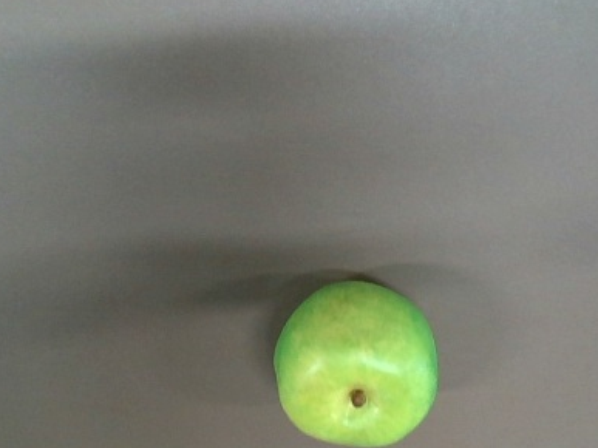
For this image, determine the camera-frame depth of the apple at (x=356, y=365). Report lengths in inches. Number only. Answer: 10.6
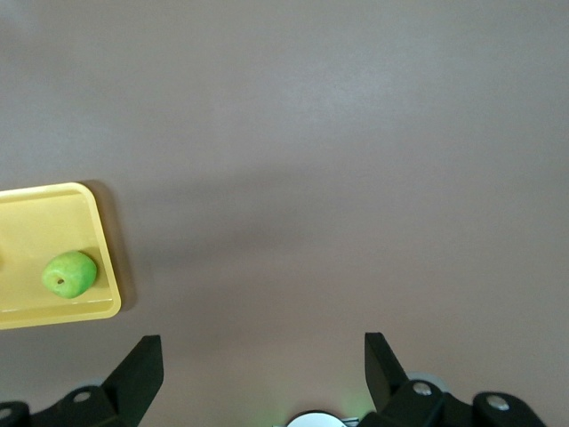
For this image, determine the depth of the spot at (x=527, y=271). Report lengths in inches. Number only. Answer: 25.4
